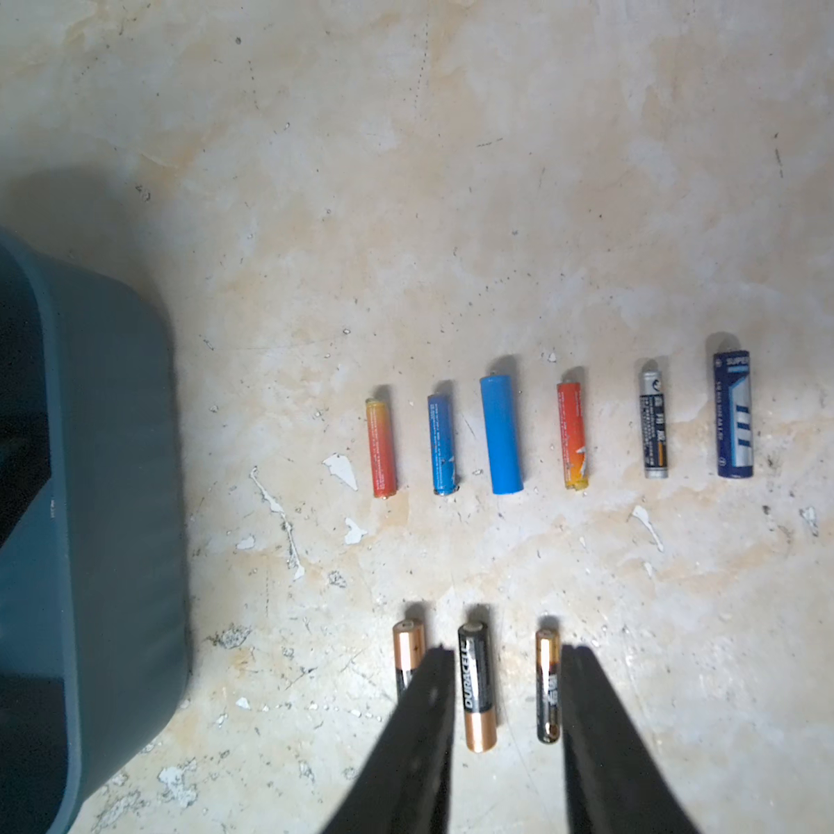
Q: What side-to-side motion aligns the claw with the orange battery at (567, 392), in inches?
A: 1.3 inches right
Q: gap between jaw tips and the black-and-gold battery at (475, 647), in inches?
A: 4.7 inches
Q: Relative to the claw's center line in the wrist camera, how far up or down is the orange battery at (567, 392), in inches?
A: 0.2 inches up
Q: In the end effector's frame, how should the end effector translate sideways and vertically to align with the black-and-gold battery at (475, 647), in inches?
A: 0.2 inches left, 3.5 inches down
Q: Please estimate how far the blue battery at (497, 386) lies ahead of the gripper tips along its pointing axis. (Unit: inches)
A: 4.9 inches
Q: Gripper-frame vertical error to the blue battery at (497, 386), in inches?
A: 0.2 inches up
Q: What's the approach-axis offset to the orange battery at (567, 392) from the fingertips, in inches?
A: 4.7 inches
